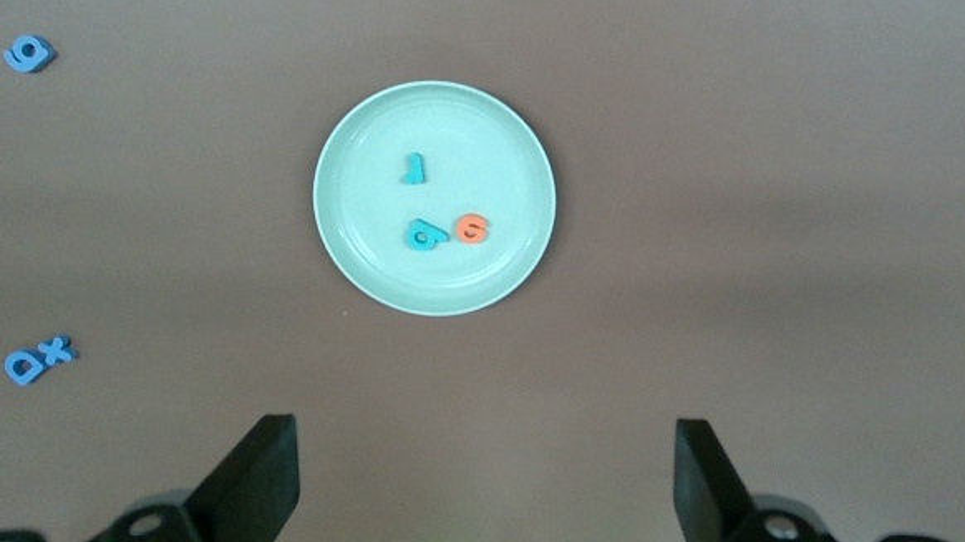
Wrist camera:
- Which side of the fingers is the round pale mint-green plate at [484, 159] on, and how far over, in metres? Use a full sentence.
- The TCP must translate sideways to align with the round pale mint-green plate, by 0.027 meters to the left.
- What's the depth of the round pale mint-green plate in this frame, in metres? Use a full sentence.
- The round pale mint-green plate is at a depth of 0.540 meters.
